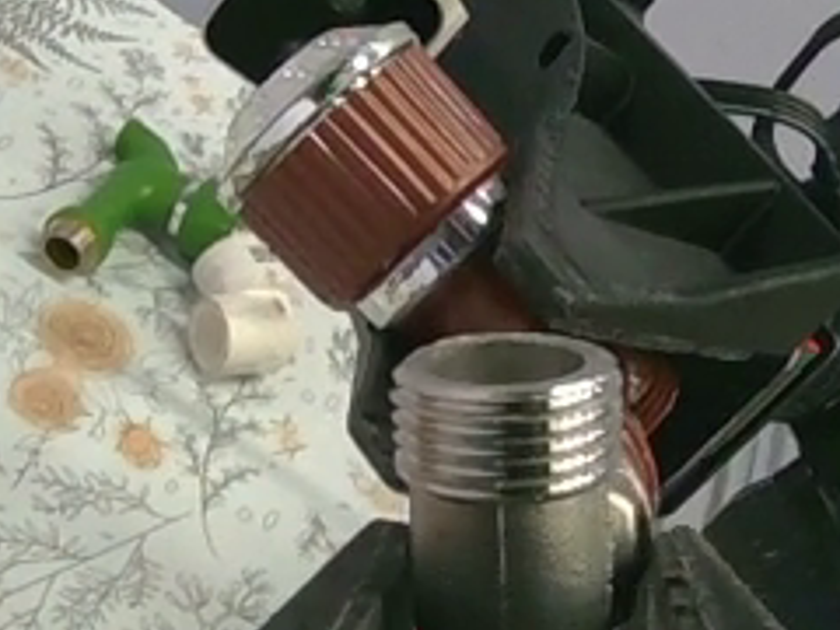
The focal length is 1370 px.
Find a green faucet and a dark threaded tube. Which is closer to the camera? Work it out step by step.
Green faucet: at (148, 194), depth ≈ 59.2 cm
Dark threaded tube: at (505, 414), depth ≈ 11.7 cm
Compare the depths: 11.7 < 59.2
Closer: dark threaded tube
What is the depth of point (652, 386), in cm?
23.5
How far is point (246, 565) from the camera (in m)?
0.519
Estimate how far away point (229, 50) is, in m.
0.297
